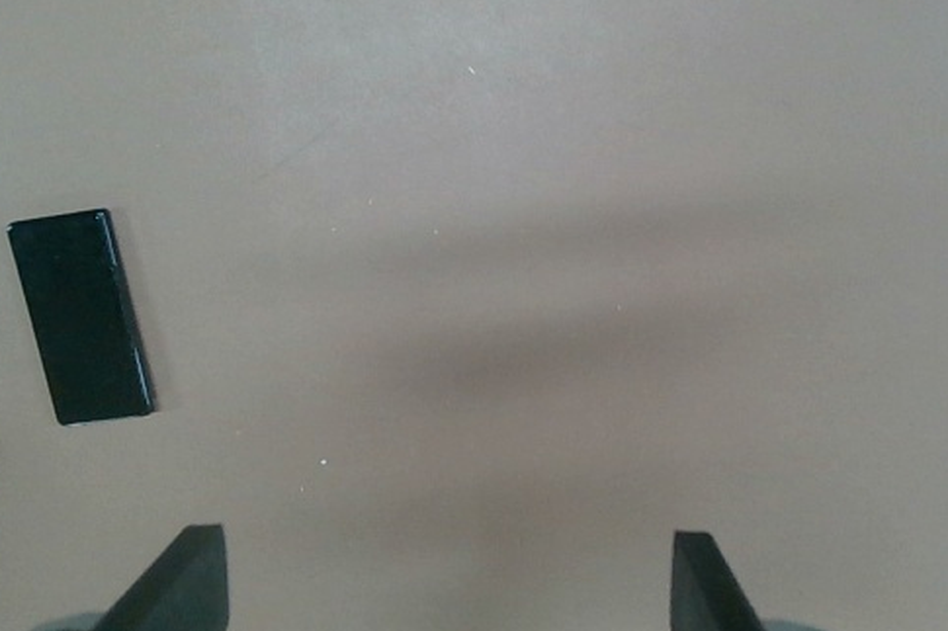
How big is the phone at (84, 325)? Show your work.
True size ≈ 15.7 cm
Opposite edges: (57, 216), (107, 419)
Size in the image = sqrt((107 - 57)^2 + (419 - 216)^2) = 209 px
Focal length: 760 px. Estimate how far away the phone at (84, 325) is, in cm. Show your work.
Distance = focal length * true size / size in the image = 760 * 15.7 / 209 = 57.1 cm
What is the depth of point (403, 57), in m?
0.529
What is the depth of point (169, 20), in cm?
52.3
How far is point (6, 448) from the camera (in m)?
0.582
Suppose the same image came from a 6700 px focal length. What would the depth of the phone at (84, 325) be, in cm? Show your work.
Distance = focal length * true size / size in the image = 6700 * 15.7 / 209 = 503.3 cm
